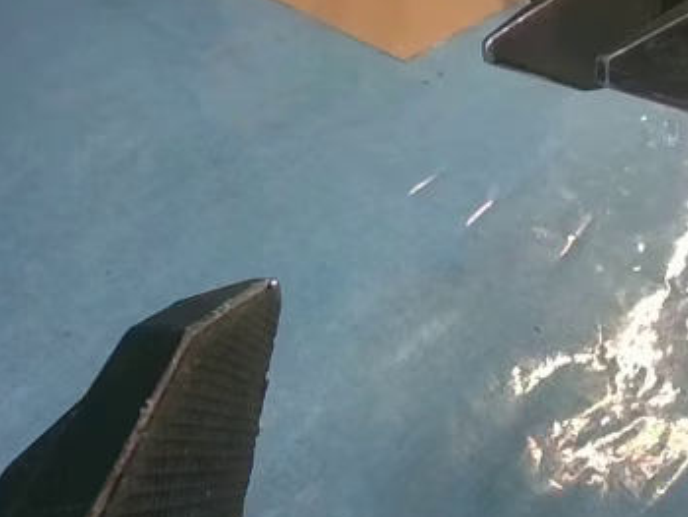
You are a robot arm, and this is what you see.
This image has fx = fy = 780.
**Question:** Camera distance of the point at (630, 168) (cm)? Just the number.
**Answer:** 33.5

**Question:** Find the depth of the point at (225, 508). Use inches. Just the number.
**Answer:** 3.5

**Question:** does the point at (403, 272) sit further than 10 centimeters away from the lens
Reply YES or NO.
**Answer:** YES

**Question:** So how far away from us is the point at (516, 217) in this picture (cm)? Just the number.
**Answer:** 29.3

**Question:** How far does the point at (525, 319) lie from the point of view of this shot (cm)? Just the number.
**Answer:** 25.0

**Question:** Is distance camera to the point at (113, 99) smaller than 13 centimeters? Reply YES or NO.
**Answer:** NO

